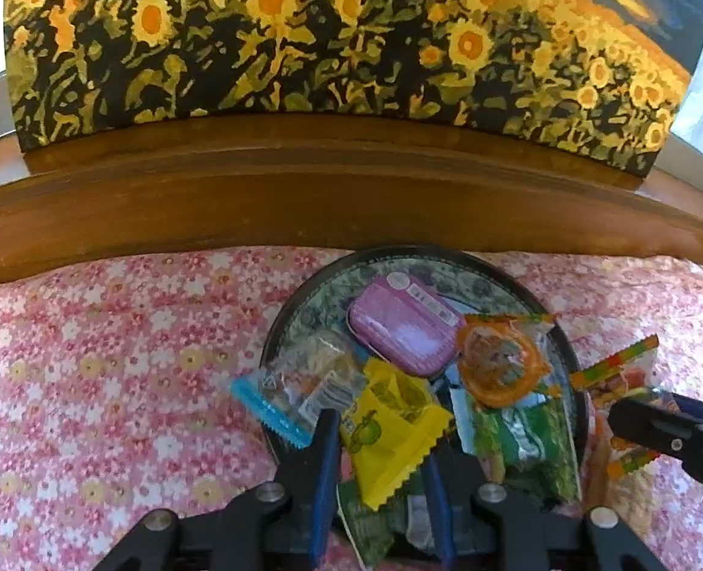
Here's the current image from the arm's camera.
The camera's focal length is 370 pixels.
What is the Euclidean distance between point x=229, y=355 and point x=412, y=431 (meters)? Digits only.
0.112
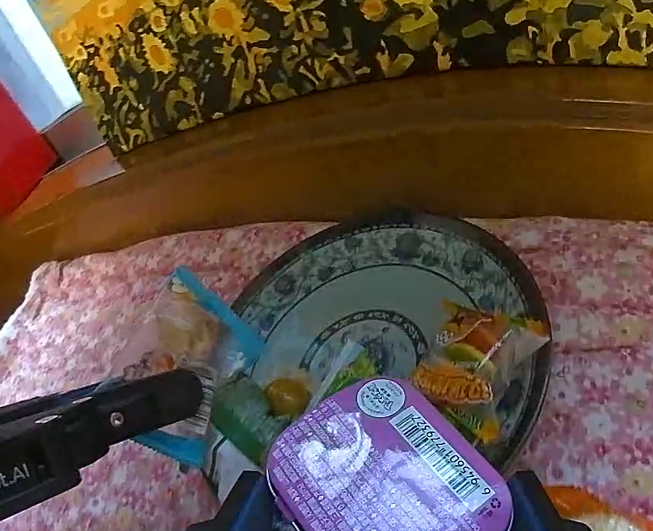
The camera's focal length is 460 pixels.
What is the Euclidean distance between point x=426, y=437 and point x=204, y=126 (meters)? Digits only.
0.271
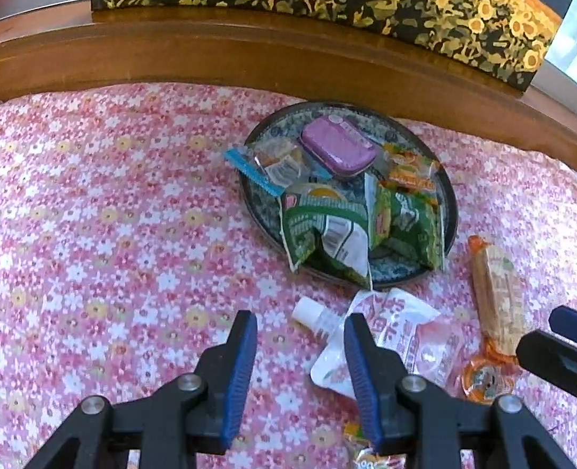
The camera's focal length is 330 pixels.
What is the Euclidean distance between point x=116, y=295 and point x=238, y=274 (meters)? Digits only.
0.076
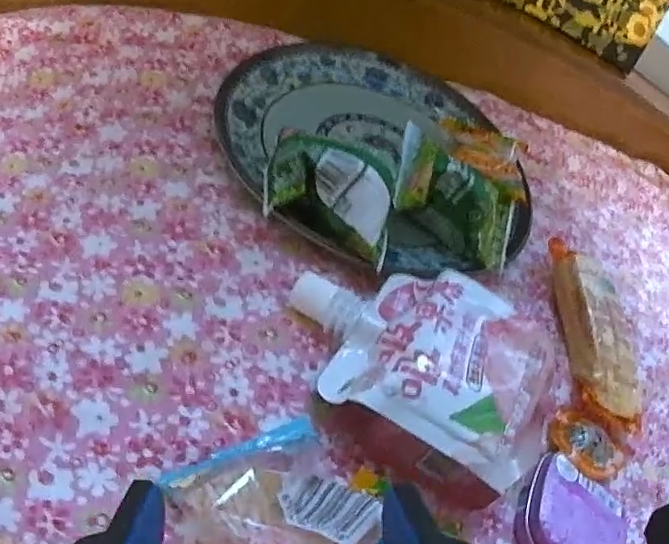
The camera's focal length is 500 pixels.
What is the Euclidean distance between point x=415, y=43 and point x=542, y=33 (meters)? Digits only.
0.103
